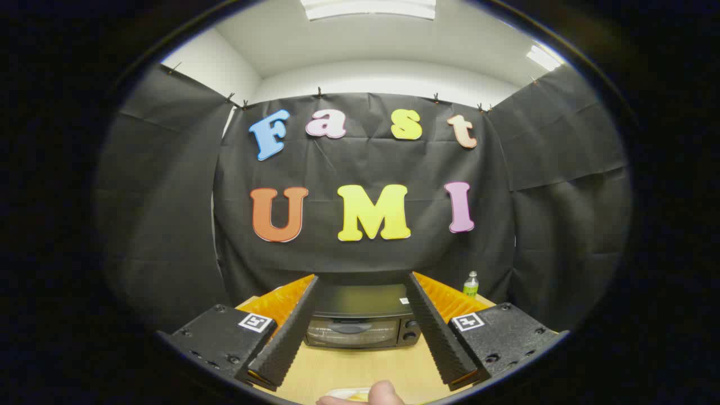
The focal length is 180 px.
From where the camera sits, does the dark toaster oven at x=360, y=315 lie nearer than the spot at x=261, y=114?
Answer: Yes
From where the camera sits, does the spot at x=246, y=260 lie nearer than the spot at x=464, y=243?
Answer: Yes
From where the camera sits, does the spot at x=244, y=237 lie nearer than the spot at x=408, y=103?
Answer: Yes
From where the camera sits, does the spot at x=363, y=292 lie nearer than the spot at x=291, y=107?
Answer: Yes
